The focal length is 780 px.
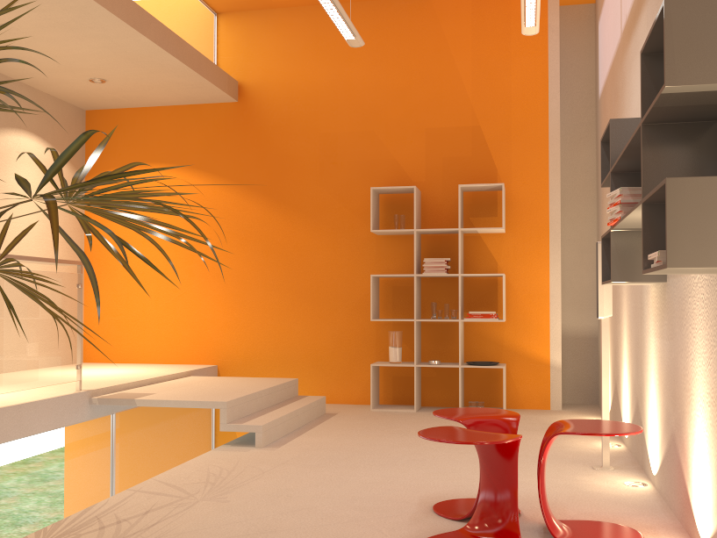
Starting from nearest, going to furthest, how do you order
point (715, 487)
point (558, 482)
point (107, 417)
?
point (715, 487)
point (558, 482)
point (107, 417)

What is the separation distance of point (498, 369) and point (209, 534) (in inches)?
170

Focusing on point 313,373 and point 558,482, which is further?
point 313,373

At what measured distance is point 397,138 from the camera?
7.38 meters

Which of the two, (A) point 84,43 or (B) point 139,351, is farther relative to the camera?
(B) point 139,351

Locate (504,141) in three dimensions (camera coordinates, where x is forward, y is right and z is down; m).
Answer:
(7.16, 1.34, -1.17)

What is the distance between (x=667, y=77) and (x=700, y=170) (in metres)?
0.55

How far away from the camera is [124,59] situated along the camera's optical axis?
640 centimetres

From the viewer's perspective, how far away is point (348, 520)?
341 centimetres

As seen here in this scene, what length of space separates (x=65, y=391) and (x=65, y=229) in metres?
2.81

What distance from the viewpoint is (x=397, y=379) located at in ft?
23.9

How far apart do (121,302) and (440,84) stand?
3.82m

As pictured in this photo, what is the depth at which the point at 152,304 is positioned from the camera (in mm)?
7831

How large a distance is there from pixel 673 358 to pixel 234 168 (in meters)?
5.16

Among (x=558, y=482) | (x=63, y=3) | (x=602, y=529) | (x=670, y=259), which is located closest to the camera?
(x=670, y=259)

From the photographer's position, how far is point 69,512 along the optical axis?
5233 mm

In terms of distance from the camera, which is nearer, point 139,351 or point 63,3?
point 63,3

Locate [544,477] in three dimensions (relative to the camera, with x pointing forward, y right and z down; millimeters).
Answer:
(3182, 766, 856)

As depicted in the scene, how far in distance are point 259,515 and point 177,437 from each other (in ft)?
11.8

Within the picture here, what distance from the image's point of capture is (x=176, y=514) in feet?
11.5

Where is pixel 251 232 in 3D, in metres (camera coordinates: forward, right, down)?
(7.64, -1.05, -0.36)

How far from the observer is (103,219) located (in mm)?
7983

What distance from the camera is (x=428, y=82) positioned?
7.33 metres
